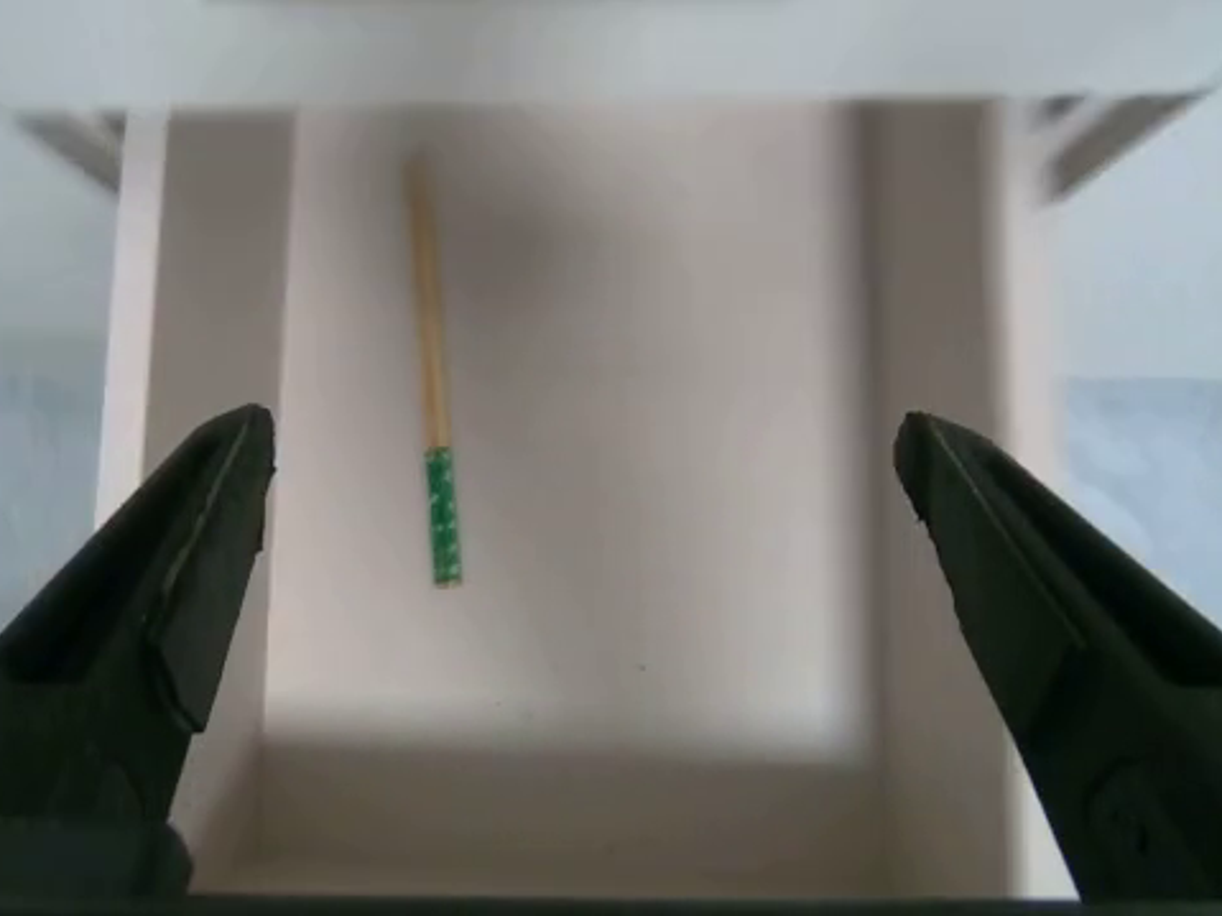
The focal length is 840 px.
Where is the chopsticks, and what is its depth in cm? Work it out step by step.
Pixel: (437, 381)
Edge pixels: (416, 156), (448, 586)
Apparent span = sqrt((448 - 416)**2 + (586 - 156)**2) = 431 px
Physical span ~ 23.8 cm
Distance from the camera = focal length * physical span / apparent span = 840 * 23.8 / 431 = 46.4 cm
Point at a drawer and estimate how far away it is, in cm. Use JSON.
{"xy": [202, 381], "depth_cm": 36.3}
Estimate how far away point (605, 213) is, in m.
0.458
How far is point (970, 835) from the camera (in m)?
0.329
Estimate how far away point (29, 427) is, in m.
0.879
